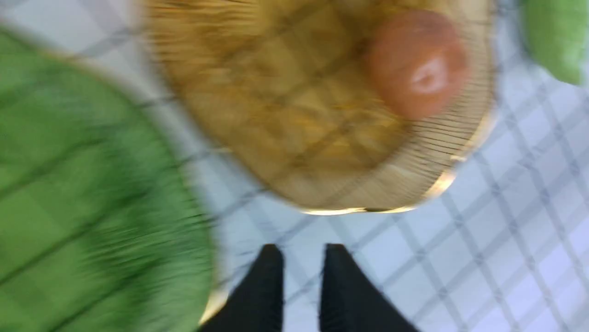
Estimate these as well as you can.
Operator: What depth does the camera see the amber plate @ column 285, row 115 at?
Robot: Approximately 29.3 centimetres.
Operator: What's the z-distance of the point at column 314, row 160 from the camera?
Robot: 30.1 centimetres from the camera.
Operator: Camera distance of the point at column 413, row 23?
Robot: It's about 28.3 centimetres away.
